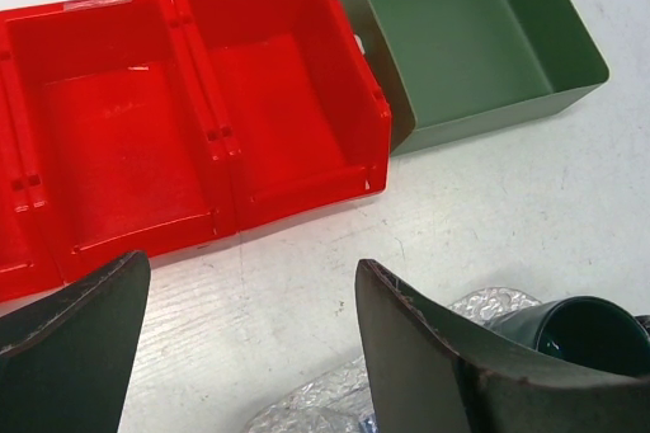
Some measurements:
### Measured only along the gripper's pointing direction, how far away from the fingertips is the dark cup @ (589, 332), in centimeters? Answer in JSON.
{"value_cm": 7.5}

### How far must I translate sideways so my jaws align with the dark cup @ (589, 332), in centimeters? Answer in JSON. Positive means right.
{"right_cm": 23.0}

